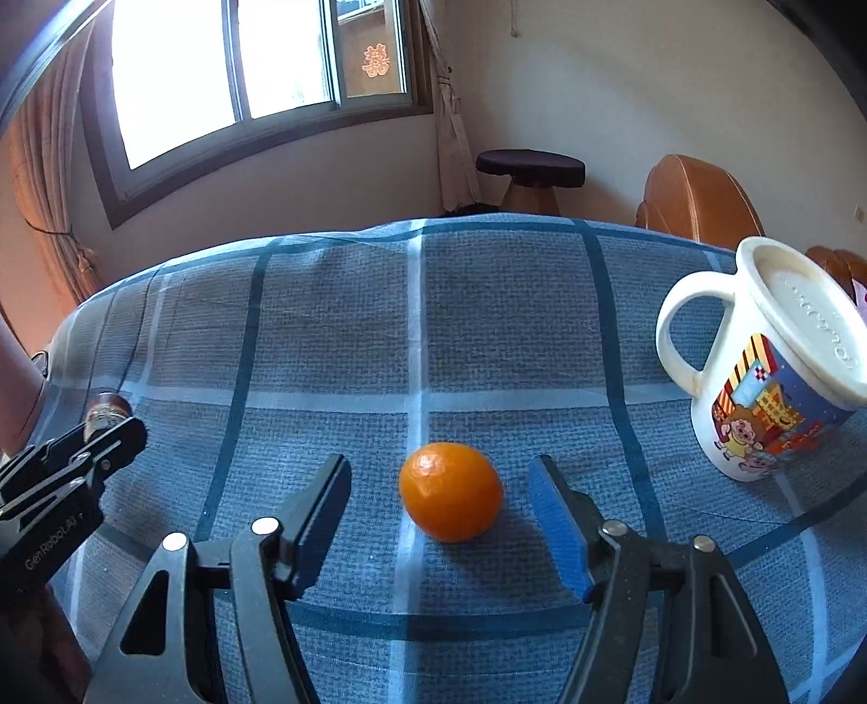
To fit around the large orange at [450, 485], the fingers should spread 3.6 cm.
